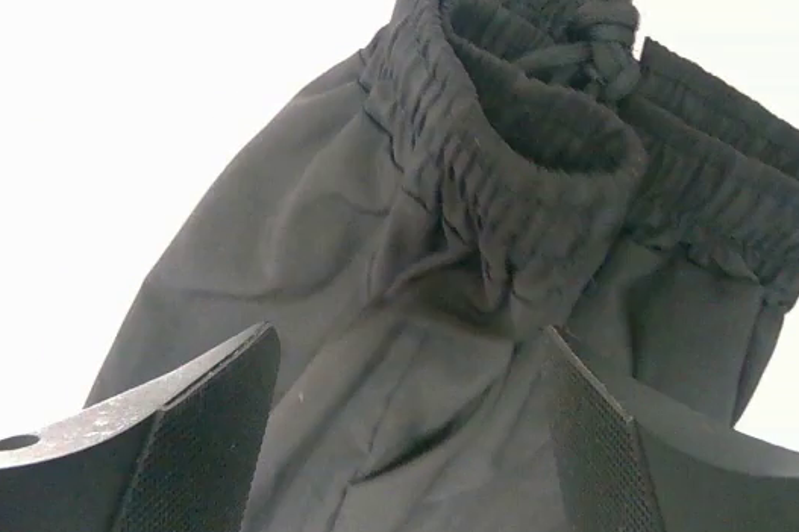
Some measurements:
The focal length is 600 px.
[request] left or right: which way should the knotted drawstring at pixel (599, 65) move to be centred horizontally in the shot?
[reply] Left
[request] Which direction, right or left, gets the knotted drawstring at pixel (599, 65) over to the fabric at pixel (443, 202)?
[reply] Left
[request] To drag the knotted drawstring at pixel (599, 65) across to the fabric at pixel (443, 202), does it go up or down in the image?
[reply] Down
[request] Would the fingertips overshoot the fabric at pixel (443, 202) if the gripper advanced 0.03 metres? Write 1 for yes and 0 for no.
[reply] 0
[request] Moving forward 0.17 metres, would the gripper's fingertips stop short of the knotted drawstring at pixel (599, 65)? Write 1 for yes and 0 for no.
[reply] 0
